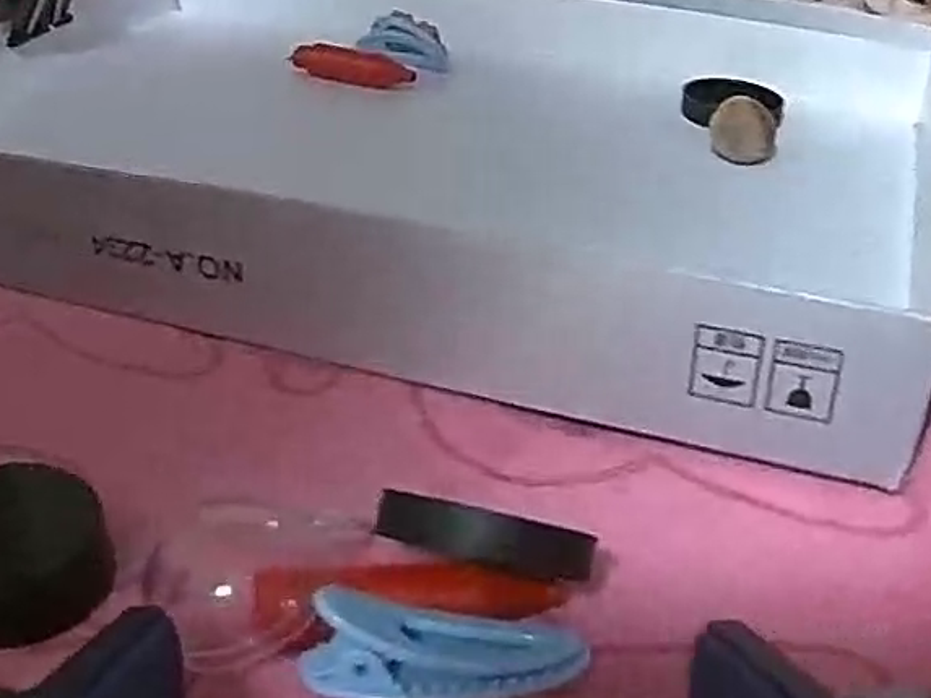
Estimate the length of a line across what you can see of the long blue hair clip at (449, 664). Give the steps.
Physical size ≈ 3.4 cm
Edges: (321, 643), (567, 684)
Apparent size = √((567 - 321)² + (684 - 643)²) = 249 px
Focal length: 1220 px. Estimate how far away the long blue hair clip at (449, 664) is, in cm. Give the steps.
Distance from the camera = focal length · physical size / apparent size = 1220 · 3.4 / 249 = 16.7 cm
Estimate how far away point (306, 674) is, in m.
0.163
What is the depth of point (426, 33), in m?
0.400
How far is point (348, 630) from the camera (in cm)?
16.2
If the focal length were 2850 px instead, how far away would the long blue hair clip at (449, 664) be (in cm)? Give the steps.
Distance from the camera = focal length · physical size / apparent size = 2850 · 3.4 / 249 = 38.9 cm
